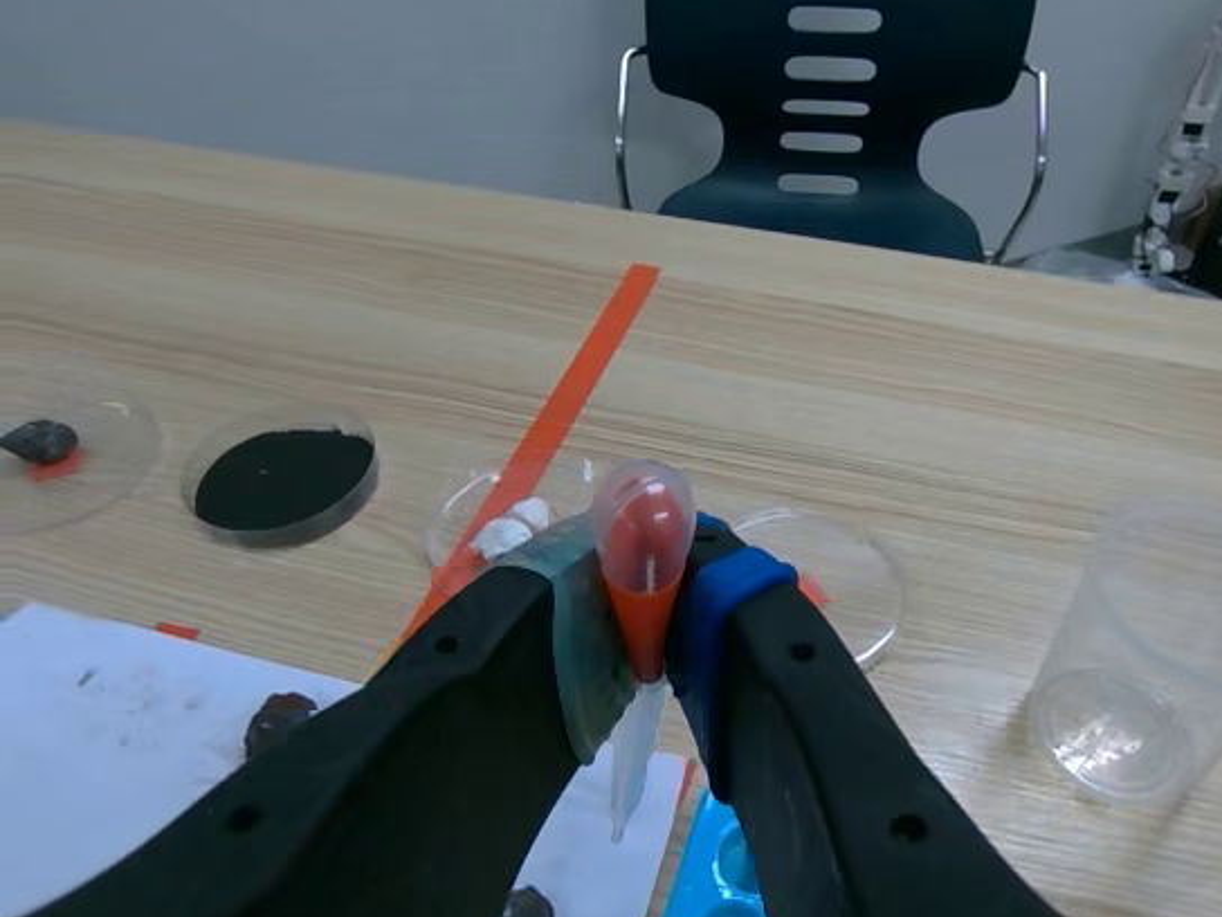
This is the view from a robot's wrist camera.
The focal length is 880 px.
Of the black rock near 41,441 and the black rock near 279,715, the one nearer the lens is the black rock near 279,715.
